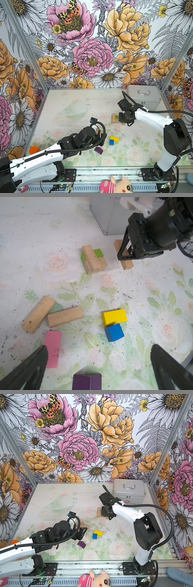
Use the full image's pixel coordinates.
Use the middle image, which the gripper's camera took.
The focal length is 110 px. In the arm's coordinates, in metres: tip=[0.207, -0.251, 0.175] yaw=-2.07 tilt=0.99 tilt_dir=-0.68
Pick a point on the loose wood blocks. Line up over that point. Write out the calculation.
Loose wood blocks: at (64, 316)
Spot straight below the gripper: (79, 353)
Offset right in the picture ≈ -0.039 m
Offset up in the picture ≈ 0.068 m
Picture right, in the arm's axes = (cos(yaw), sin(yaw)) = (cos(-2.07), sin(-2.07)) = (-0.479, -0.878)
Picture up, in the arm's axes = (-sin(yaw), cos(yaw)) = (0.878, -0.479)
Move = offset right · picture right + offset up · picture up = -0.039 · (-0.479, -0.878) + 0.068 · (0.878, -0.479) = (0.078, 0.002) m
New position = tip + move = (0.207, -0.251) + (0.078, 0.002) = (0.285, -0.249) m
Distance to move = √(0.078² + 0.002²) = 0.078 m
Lined up to begin with (within 0.02 m)? 0.078 ≥ 0.02, so no
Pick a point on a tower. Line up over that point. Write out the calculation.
Tower: at (93, 260)
Spot straight below the gripper: (79, 353)
Offset right in the picture ≈ 0.016 m
Offset up in the picture ≈ 0.207 m
Picture right, in the arm's axes = (cos(yaw), sin(yaw)) = (cos(-2.07), sin(-2.07)) = (-0.479, -0.878)
Picture up, in the arm's axes = (-sin(yaw), cos(yaw)) = (0.878, -0.479)
Move = offset right · picture right + offset up · picture up = 0.016 · (-0.479, -0.878) + 0.207 · (0.878, -0.479) = (0.174, -0.113) m
New position = tip + move = (0.207, -0.251) + (0.174, -0.113) = (0.381, -0.364) m
Distance to move = √(0.174² + (-0.113)²) = 0.207 m
Lined up to begin with (within 0.02 m)? 0.207 ≥ 0.02, so no
